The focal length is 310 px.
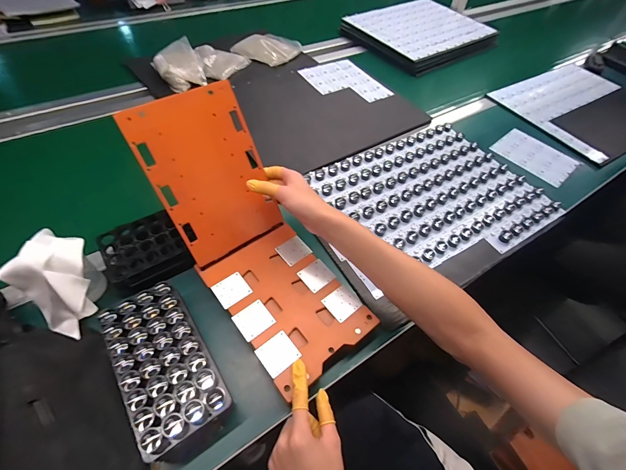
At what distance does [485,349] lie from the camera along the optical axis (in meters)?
0.362

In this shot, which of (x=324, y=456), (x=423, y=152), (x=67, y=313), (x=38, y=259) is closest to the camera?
(x=324, y=456)

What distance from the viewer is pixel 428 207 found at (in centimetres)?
62.1

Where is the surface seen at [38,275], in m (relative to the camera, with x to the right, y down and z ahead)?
(-0.344, 0.050, 0.384)

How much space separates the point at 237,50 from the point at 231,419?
0.992 m

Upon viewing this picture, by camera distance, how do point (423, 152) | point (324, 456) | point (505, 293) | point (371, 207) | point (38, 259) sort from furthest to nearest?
point (505, 293) → point (423, 152) → point (371, 207) → point (38, 259) → point (324, 456)

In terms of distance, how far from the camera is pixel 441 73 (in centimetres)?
98.5

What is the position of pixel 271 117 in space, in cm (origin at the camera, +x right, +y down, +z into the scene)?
(-10.0, -28.2, 73.6)

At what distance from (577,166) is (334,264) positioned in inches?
27.10

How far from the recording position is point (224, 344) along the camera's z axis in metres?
0.458

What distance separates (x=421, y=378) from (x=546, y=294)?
2.222 ft

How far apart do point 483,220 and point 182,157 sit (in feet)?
1.812

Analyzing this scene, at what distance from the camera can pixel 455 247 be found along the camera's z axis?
571 millimetres

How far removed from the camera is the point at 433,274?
1.344ft

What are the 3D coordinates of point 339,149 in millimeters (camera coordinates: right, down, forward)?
(60, -196, 703)

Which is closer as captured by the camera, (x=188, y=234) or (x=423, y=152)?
(x=188, y=234)

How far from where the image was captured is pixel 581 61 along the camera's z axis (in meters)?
1.097

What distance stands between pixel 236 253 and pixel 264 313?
11.5 centimetres

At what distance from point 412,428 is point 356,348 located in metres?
0.193

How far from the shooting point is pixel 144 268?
1.554ft

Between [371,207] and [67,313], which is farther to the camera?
[371,207]

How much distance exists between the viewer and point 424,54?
96.9 centimetres
